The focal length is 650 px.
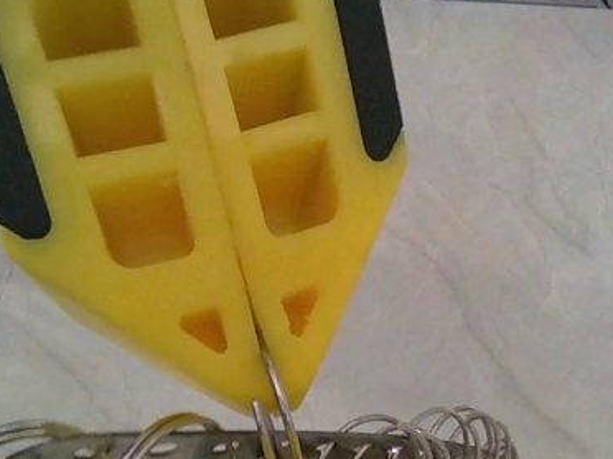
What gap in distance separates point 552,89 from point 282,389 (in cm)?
57.2

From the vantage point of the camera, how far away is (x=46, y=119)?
0.238ft

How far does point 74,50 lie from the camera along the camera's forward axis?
0.264 ft

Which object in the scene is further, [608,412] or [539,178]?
[539,178]

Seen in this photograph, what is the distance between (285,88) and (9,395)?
0.986ft

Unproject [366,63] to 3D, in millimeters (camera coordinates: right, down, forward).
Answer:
(8, -20, 82)

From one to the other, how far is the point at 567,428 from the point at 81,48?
35.6 centimetres

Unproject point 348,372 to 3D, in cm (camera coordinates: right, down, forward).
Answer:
(2.4, 8.2, 36.2)

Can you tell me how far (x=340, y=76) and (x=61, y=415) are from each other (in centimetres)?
29.4

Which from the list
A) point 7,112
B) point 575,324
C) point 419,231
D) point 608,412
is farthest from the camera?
point 419,231

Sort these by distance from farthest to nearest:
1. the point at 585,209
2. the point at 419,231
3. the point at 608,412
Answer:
the point at 585,209, the point at 419,231, the point at 608,412

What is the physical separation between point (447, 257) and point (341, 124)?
363mm

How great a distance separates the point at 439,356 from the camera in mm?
379

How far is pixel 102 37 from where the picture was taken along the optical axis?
8.1 cm

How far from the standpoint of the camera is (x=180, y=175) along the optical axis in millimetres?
76

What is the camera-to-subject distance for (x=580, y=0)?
2.508 feet

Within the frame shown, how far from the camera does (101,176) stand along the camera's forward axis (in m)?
0.07

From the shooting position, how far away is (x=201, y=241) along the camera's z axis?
77mm

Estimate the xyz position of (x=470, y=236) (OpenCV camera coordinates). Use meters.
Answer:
(0.114, 0.005, 0.448)

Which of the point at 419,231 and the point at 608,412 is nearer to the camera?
the point at 608,412

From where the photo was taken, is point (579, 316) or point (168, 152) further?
point (579, 316)

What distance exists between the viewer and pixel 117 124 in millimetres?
79

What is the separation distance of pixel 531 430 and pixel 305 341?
0.32m
